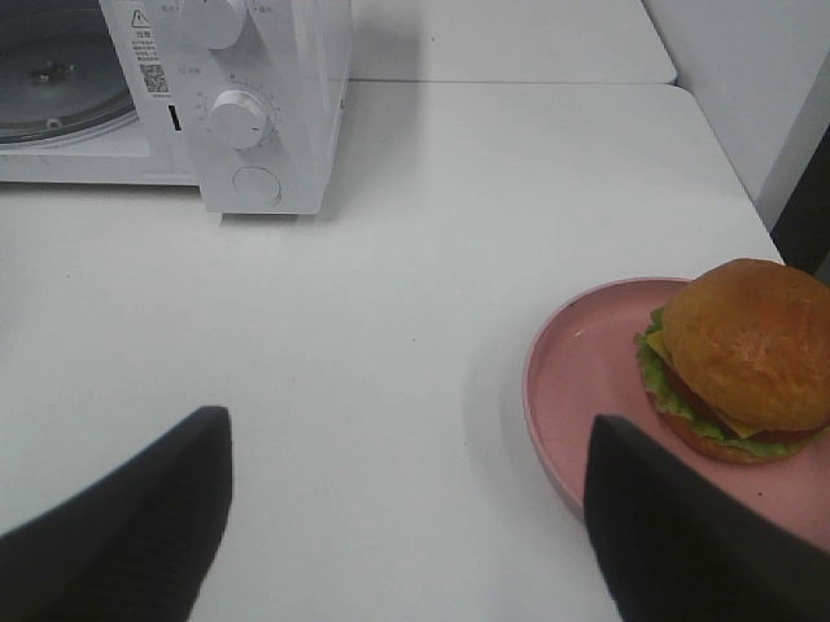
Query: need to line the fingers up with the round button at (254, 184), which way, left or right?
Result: Left, no doubt.
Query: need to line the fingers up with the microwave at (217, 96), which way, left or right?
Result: Left, no doubt.
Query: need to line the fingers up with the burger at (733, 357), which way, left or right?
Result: Right, no doubt.
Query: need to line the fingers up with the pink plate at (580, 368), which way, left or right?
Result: Right, no doubt.
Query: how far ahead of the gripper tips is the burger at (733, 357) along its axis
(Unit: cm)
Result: Roughly 19.2 cm.
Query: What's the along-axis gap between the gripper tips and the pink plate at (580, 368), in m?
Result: The pink plate at (580, 368) is 0.266 m ahead.
